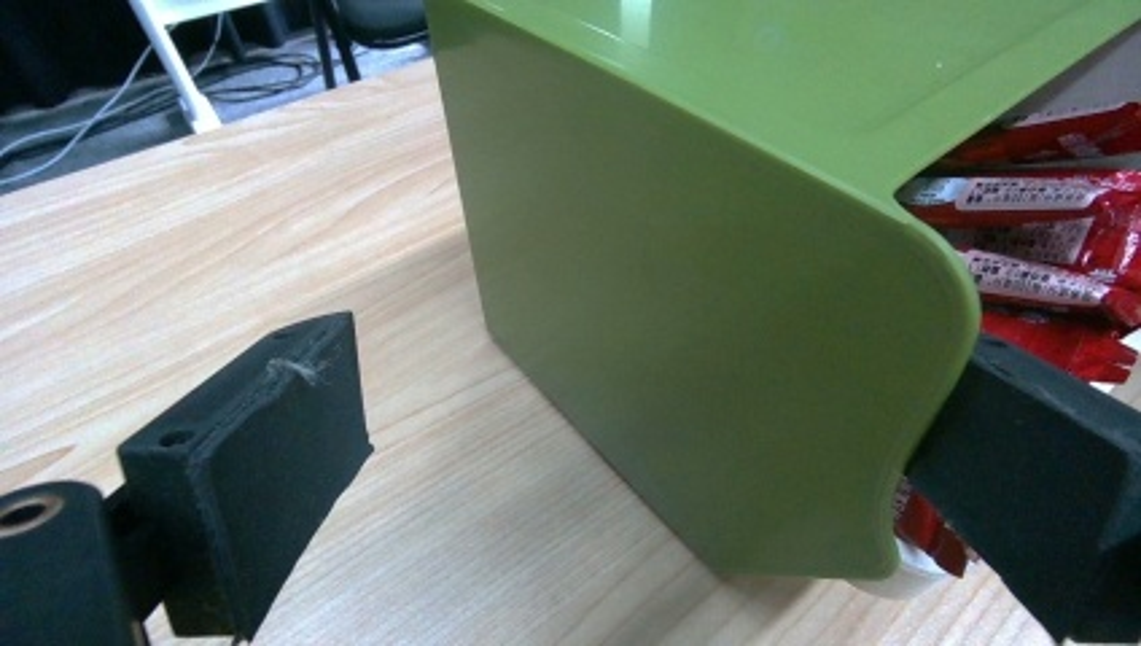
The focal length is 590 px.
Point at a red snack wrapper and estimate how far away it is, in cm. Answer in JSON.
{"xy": [1099, 130], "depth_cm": 14.0}
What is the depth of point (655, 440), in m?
0.15
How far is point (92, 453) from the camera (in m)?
0.20
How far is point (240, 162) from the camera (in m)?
0.32
